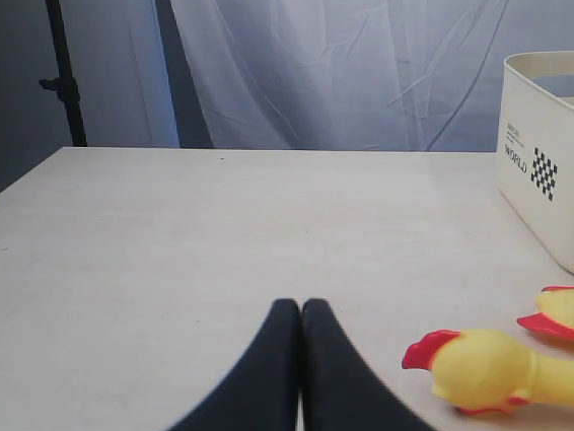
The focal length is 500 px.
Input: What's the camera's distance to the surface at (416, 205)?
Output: Roughly 554 mm.
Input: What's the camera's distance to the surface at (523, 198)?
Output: Roughly 485 mm.
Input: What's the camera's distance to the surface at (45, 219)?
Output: Roughly 564 mm.
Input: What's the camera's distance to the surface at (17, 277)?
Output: Roughly 473 mm.
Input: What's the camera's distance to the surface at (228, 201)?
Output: Roughly 583 mm.
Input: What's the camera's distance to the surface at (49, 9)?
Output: Roughly 725 mm.
